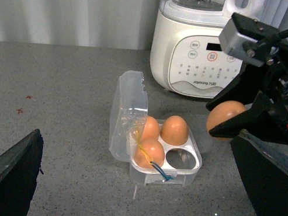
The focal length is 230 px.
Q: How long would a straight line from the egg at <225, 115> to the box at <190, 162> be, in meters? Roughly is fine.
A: It comes to 0.10 m.
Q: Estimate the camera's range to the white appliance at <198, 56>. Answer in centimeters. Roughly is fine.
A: Roughly 44 cm from the viewpoint.
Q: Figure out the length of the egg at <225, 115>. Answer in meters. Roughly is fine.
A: Probably 0.04 m.
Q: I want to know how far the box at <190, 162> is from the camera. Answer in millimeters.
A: I'd estimate 321 mm.
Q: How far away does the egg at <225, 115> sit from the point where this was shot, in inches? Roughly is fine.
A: The egg at <225, 115> sits about 10 in away.
